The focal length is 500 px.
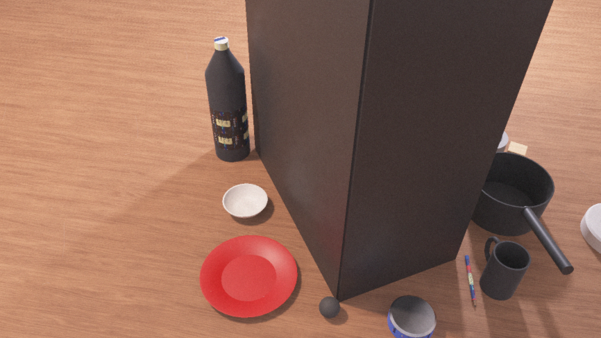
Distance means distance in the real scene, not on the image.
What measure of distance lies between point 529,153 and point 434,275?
1.587 feet

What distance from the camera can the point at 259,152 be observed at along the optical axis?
1.247m

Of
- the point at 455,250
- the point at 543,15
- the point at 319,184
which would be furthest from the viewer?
the point at 455,250

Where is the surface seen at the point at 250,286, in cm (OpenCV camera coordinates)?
(-9.7, 22.9, 98.4)

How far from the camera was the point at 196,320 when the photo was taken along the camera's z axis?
934mm

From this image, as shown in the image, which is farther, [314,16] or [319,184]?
[319,184]

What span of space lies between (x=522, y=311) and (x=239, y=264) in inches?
21.78

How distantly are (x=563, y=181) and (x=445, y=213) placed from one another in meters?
0.484

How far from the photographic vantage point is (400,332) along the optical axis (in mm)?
891

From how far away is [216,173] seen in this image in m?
1.216

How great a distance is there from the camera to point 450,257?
3.373ft

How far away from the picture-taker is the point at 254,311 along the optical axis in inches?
36.69

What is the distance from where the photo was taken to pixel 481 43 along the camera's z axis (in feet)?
2.139

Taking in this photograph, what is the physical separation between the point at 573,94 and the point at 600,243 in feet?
1.940

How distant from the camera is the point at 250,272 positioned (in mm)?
1007

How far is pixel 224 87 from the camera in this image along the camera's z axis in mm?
1091

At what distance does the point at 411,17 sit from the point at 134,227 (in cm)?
76.8

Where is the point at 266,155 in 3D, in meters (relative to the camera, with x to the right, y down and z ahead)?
(-0.079, -0.031, 1.181)

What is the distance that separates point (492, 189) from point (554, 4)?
1088 millimetres

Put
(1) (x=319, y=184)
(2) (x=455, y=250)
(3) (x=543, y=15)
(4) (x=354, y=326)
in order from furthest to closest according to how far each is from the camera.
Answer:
(2) (x=455, y=250) → (4) (x=354, y=326) → (1) (x=319, y=184) → (3) (x=543, y=15)

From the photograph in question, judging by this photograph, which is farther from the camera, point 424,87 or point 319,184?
point 319,184

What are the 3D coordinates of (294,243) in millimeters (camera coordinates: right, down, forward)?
(-13, 157, 1066)
